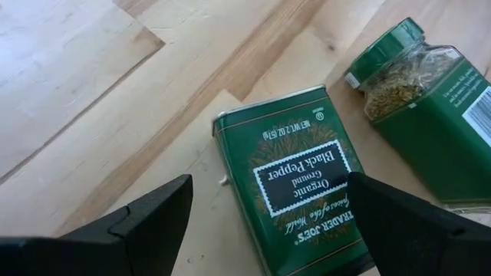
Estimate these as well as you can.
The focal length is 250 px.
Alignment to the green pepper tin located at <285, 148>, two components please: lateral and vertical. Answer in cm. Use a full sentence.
The gripper is lined up with the green pepper tin located at <285, 148> once it moves 0.7 centimetres right and 1.4 centimetres up.
